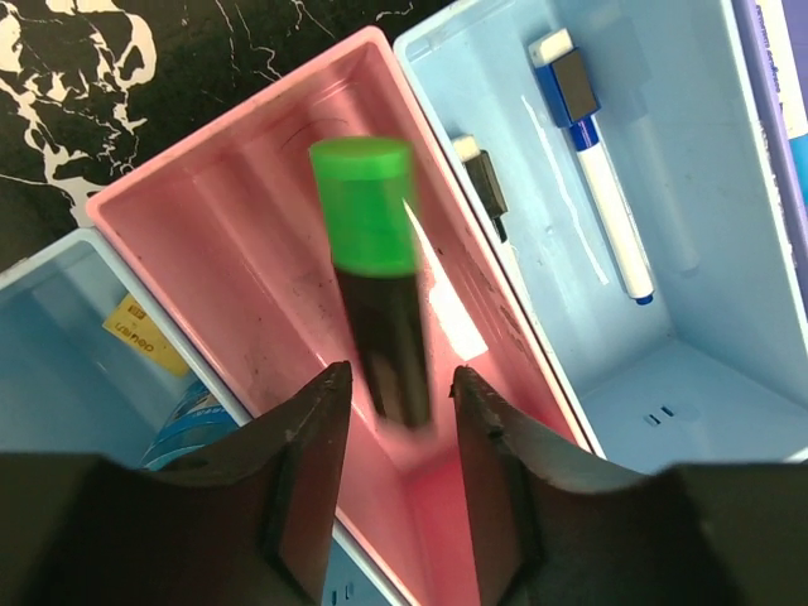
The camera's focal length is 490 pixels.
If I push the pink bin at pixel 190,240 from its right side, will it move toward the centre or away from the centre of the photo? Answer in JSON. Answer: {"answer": "away from the centre"}
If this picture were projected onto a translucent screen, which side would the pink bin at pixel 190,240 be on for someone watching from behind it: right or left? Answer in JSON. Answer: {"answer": "right"}
